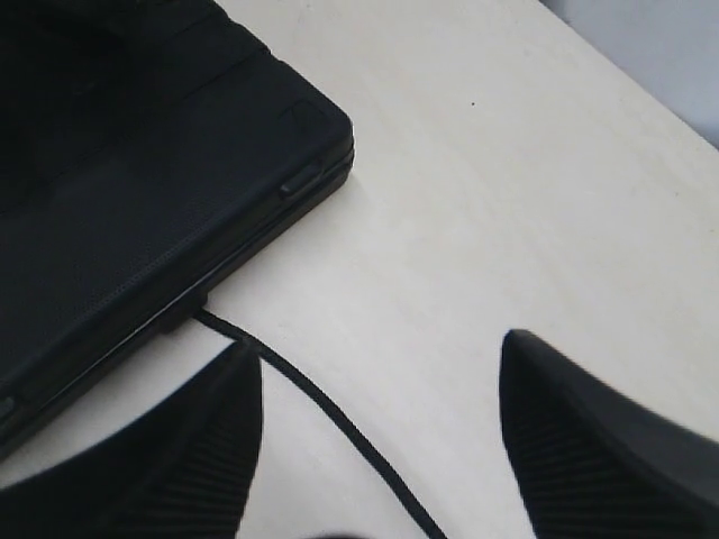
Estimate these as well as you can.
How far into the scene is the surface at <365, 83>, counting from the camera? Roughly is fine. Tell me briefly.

Close to 39 cm.

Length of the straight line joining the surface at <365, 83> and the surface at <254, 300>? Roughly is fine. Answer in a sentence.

They're about 17 cm apart.

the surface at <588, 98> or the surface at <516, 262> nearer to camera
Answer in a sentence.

The surface at <516, 262> is closest.

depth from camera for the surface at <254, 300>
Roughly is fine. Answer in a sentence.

It's about 32 cm away.

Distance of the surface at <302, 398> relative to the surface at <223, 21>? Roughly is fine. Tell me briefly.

approx 22 cm

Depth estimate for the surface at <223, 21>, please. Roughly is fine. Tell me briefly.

Estimated at 32 cm.

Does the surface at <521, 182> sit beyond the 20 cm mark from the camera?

Yes

